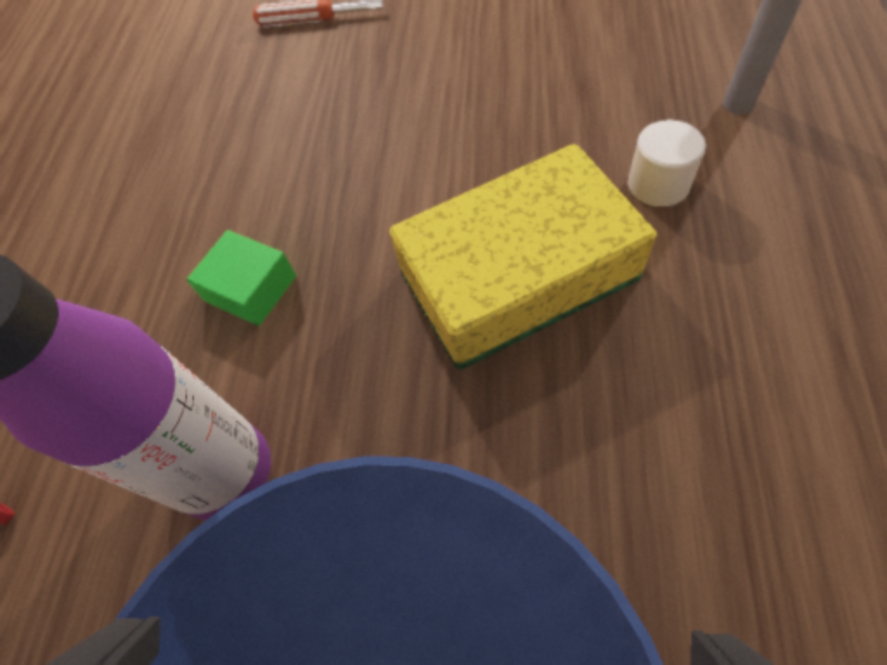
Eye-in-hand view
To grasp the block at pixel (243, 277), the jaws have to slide left.
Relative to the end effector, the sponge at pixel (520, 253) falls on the right.
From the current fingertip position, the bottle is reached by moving 88 mm to the left, 41 mm up and 48 mm forward.
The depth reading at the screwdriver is 405 mm.
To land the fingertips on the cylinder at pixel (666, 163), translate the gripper 113 mm to the right, 142 mm up and 165 mm forward.
